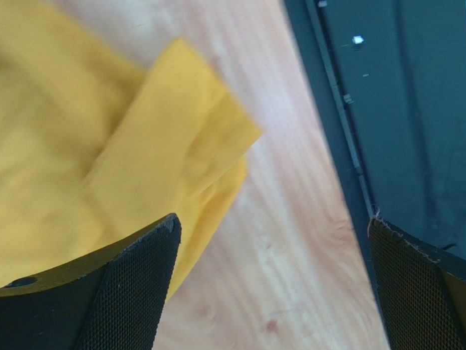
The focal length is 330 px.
On a round trip from its current spot to the black base rail at (409,113) and back, does the gripper's return leg head left in the camera view?
Answer: yes
If you stood behind the camera looking the way it points, which hand would be on the side of the black base rail at (409,113): right or left?
Answer: right
